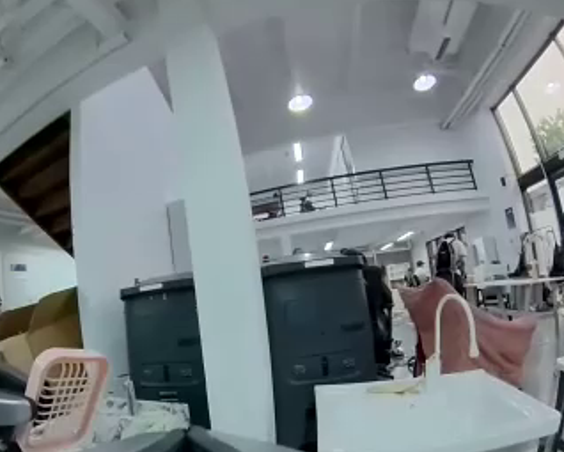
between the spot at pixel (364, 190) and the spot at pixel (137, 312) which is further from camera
the spot at pixel (364, 190)
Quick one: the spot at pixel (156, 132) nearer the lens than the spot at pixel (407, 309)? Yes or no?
no
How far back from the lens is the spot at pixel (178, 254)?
2.36 metres
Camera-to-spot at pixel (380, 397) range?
0.88 metres
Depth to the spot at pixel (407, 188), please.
6.64 metres
